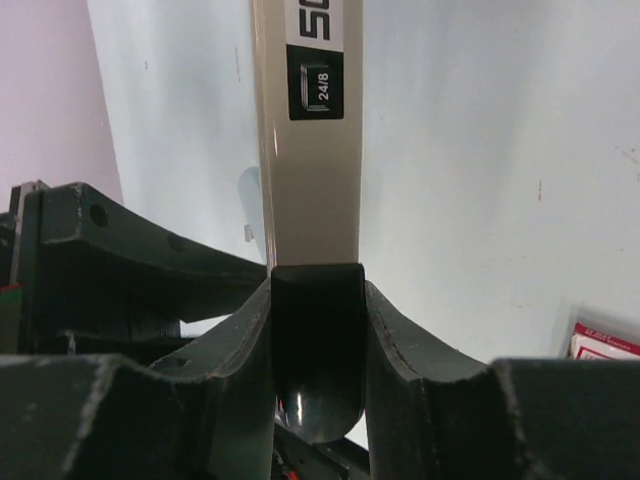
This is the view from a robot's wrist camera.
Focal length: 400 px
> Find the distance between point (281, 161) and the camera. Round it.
0.11 m
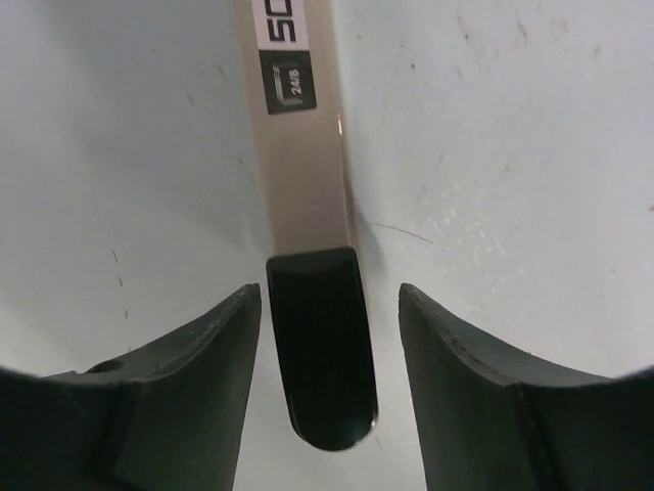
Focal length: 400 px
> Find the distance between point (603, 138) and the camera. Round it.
0.15 m
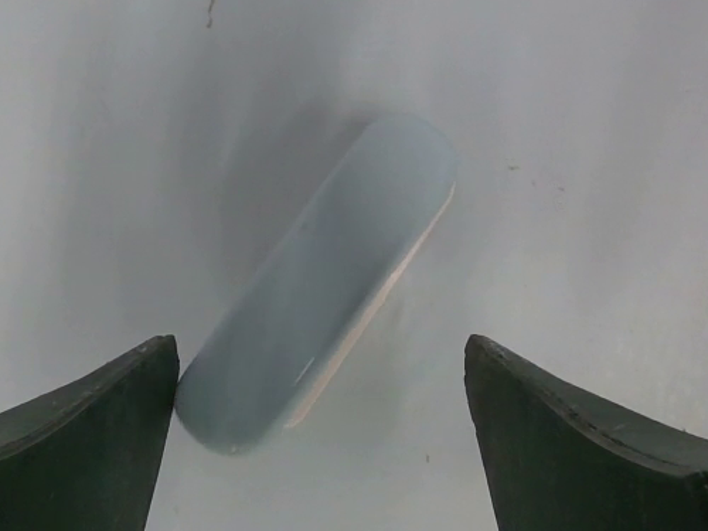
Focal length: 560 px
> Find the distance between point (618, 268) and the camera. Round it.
0.17 m
